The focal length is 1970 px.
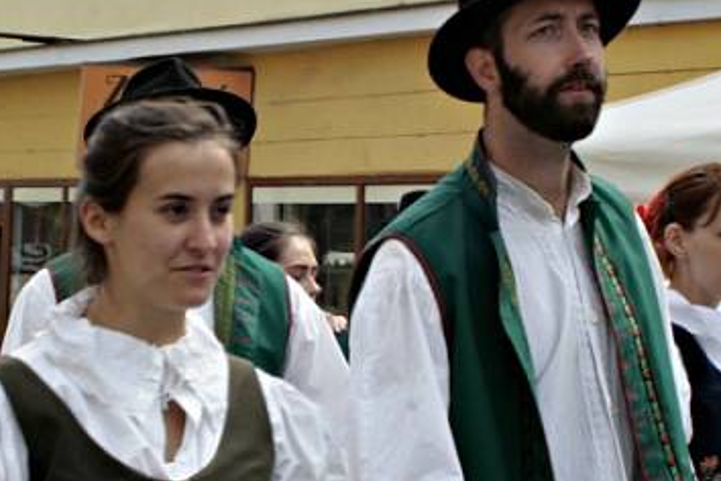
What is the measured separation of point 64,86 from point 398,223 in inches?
542

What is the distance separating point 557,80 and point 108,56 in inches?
506

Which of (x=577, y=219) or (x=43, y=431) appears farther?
(x=577, y=219)

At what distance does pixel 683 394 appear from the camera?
3.70 metres

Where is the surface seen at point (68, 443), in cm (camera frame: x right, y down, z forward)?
(-42, 29, 280)

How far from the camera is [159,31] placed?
15433 mm

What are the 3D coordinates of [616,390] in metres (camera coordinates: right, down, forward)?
(0.43, 0.25, 3.35)

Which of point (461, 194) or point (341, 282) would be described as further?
point (341, 282)

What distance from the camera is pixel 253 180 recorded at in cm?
1502

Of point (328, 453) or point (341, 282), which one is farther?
point (341, 282)

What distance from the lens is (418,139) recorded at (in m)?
13.5

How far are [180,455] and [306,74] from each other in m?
11.6

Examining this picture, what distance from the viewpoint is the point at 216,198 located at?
2.95m

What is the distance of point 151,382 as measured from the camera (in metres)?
2.92

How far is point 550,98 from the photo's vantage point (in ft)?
10.8

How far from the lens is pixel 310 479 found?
120 inches

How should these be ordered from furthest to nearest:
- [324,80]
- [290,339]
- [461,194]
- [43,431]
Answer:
1. [324,80]
2. [290,339]
3. [461,194]
4. [43,431]

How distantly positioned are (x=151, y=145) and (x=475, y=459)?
74 centimetres

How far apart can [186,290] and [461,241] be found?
565mm

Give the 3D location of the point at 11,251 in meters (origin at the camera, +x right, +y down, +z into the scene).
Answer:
(-3.11, 0.10, 17.47)

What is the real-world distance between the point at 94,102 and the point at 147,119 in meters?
7.12

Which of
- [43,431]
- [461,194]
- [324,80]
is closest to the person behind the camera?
[43,431]

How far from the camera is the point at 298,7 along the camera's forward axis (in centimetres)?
1429
